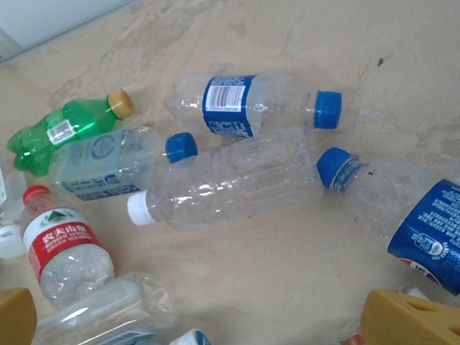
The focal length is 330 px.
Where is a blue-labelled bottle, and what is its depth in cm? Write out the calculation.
Position in the image: (408, 207)
Edge pixels: (380, 240), (425, 169)
Apparent span = √((425 - 380)² + (240 - 169)²) = 84 px
Real span ≈ 5.2 cm
Distance = focal length · real span / apparent span = 330 · 5.2 / 84 = 20.4 cm
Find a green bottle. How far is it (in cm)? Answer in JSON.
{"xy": [83, 118], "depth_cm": 36.2}
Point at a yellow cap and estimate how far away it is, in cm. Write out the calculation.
Position in the image: (119, 100)
Edge pixels: (116, 93), (127, 116)
Apparent span = √((127 - 116)² + (116 - 93)²) = 25 px
Real span ≈ 2.8 cm
Distance = focal length · real span / apparent span = 330 · 2.8 / 25 = 37.0 cm
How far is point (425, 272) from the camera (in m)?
0.189
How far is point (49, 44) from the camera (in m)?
0.580
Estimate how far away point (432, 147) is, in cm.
24.6
